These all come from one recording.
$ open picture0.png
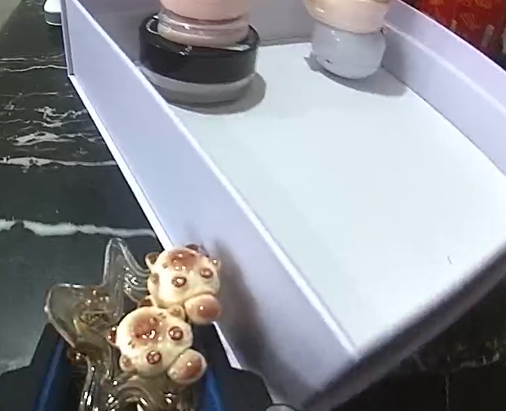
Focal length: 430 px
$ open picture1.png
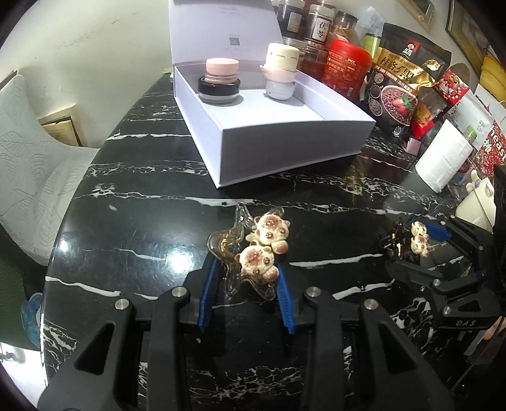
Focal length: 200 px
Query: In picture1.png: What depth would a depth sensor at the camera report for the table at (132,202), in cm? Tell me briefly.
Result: Depth: 14.9cm.
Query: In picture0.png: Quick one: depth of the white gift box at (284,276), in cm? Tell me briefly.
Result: Around 9.1cm.
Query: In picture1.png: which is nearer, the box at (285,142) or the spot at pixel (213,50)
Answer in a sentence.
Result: The box at (285,142) is nearer the lens.
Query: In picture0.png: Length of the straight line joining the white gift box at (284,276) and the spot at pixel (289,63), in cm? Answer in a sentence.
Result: The distance is about 21.5cm.
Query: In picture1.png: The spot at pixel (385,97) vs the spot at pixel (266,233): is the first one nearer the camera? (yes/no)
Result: no
